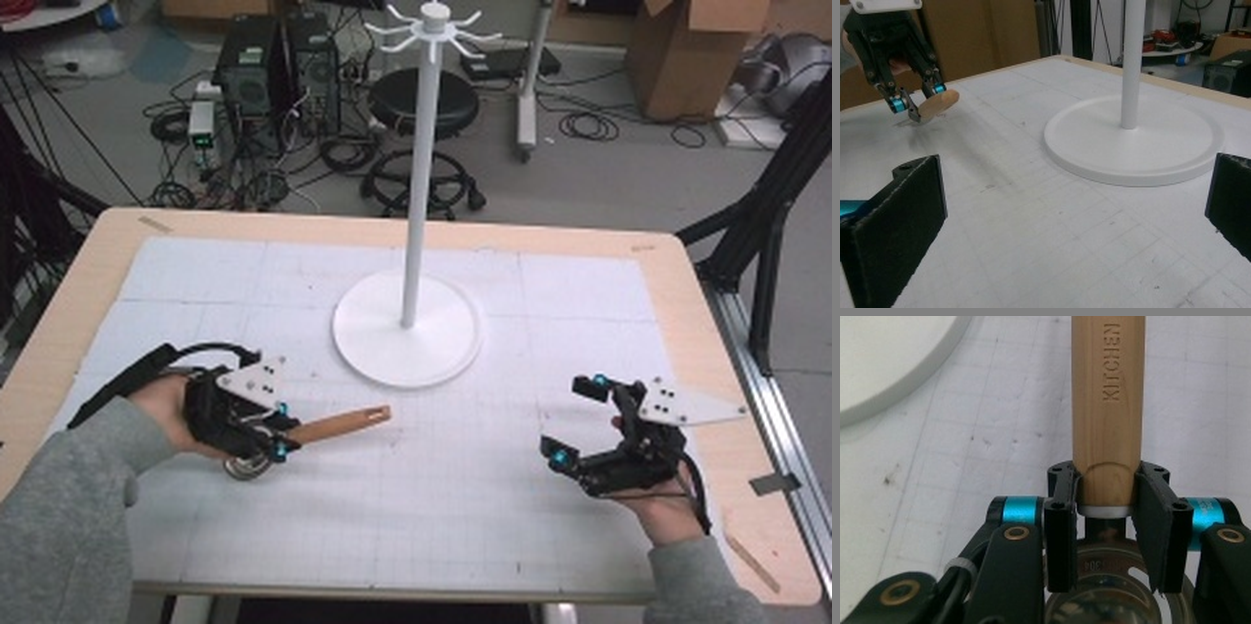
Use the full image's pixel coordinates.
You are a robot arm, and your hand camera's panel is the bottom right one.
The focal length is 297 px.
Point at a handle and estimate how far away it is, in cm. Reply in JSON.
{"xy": [1106, 391], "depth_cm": 8.3}
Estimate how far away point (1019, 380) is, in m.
0.180
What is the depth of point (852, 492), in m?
0.164
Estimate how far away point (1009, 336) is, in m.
0.189
